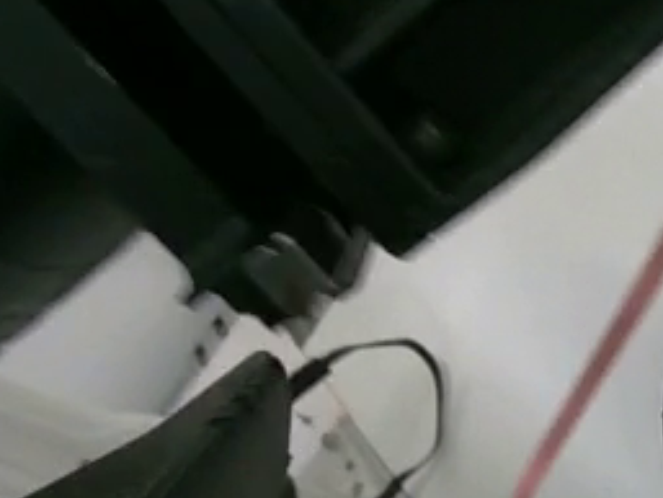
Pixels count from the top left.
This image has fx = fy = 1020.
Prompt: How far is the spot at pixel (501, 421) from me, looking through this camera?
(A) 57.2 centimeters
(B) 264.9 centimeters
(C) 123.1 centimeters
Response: (A) 57.2 centimeters

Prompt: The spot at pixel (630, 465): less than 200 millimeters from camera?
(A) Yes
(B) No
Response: (B) No

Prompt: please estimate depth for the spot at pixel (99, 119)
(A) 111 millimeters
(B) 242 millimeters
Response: (A) 111 millimeters

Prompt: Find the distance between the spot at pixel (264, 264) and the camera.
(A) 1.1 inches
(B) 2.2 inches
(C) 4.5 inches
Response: (C) 4.5 inches

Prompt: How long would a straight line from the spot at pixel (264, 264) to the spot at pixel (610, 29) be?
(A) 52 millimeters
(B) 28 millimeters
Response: (A) 52 millimeters

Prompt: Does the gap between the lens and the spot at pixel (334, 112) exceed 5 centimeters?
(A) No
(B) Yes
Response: (B) Yes

